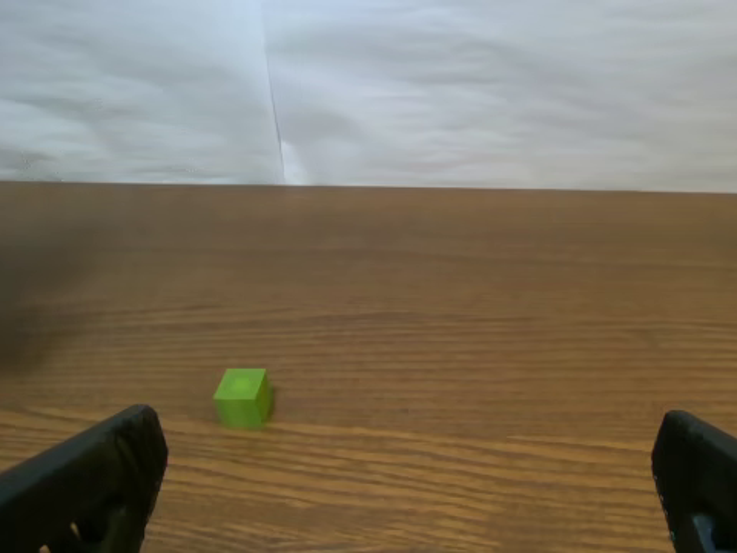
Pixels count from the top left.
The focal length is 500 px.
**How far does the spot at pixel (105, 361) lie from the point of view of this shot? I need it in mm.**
392

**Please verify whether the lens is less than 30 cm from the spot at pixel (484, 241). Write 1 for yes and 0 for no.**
0

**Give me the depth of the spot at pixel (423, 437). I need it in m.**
0.305

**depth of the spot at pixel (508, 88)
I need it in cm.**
56.0

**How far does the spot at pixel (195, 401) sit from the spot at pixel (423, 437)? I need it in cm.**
15.7

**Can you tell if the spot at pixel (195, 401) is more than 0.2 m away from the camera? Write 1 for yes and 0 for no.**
1

